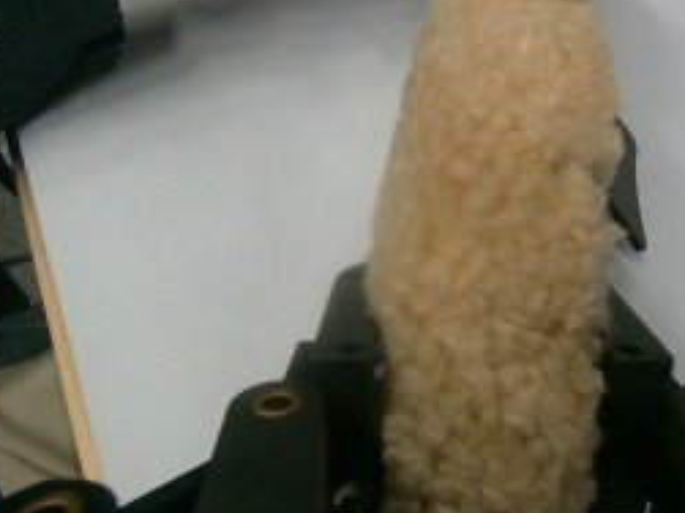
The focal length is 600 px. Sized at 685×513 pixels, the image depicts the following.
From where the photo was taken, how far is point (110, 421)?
20.0cm

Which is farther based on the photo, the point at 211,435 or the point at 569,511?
the point at 211,435

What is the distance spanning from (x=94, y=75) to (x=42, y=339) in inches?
5.08

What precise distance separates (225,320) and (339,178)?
0.241 ft

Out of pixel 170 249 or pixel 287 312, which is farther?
pixel 170 249

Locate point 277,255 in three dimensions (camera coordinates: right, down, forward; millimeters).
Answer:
(-24, 0, 227)

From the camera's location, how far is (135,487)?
18.6cm

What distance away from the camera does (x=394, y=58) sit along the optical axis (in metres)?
0.280

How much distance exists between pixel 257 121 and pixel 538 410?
8.57 inches

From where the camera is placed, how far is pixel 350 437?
3.23 inches

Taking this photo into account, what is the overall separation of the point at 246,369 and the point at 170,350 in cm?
2.9

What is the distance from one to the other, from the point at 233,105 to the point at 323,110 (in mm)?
42

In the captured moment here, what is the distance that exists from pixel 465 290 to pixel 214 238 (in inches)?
6.66

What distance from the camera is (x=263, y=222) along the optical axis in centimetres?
23.7

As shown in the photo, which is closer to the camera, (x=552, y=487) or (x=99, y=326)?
(x=552, y=487)

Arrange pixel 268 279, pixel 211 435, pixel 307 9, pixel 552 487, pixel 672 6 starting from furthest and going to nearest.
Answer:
pixel 307 9 > pixel 672 6 > pixel 268 279 > pixel 211 435 > pixel 552 487

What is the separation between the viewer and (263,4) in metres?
0.318

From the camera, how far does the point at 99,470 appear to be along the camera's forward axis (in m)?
0.191

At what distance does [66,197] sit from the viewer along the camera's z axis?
26.1 cm

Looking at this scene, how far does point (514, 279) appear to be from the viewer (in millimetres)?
80

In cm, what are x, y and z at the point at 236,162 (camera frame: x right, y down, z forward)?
(-4.4, -3.9, 25.8)

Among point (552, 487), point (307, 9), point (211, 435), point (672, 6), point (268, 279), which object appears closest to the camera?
point (552, 487)

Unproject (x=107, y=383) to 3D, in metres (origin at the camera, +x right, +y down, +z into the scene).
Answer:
(-0.079, 0.043, 0.208)
